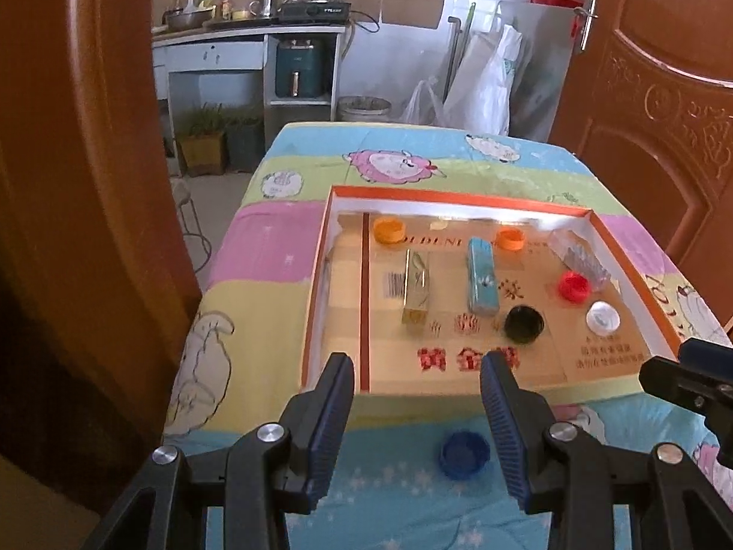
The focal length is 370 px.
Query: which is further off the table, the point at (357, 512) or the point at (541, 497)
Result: point at (541, 497)
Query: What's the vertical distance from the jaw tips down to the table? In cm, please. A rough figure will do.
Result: 10
